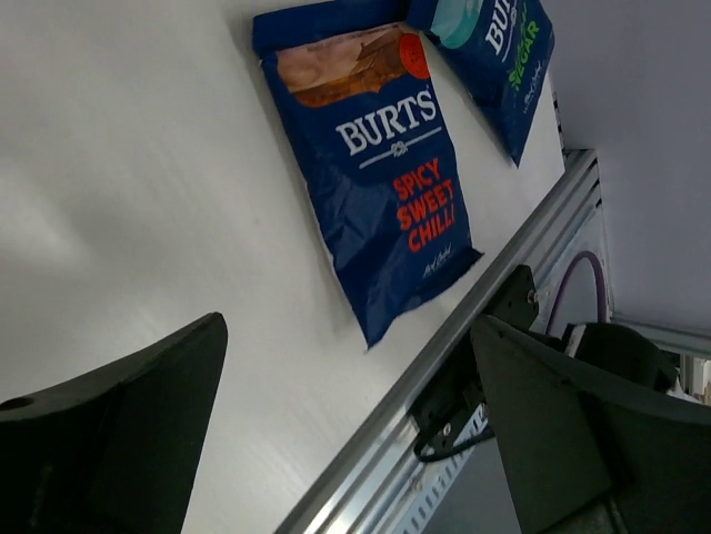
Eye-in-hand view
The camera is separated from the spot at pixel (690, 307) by 59.9 cm.
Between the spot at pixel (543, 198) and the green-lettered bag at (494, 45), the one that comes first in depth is the green-lettered bag at (494, 45).
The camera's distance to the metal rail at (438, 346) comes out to 37.0 cm.
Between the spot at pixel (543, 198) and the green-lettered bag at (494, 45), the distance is 22.6 cm.
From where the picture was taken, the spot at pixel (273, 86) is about 22.3 cm away.
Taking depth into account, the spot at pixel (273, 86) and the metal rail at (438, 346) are 24.4 cm apart.
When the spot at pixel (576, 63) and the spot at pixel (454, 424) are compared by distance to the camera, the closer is the spot at pixel (454, 424).
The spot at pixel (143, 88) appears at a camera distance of 19.2 cm.
